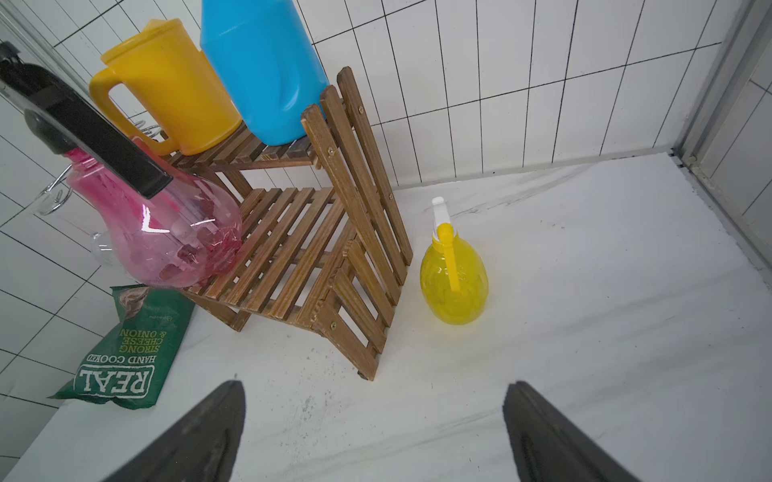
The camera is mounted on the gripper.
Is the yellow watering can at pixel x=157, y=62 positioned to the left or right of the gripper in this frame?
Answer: Going by the photo, left.
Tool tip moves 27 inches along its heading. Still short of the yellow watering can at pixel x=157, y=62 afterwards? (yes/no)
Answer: No
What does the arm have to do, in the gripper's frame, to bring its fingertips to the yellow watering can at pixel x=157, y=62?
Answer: You'd move 9.6 inches to the left, 4.7 inches up and 11.2 inches forward.
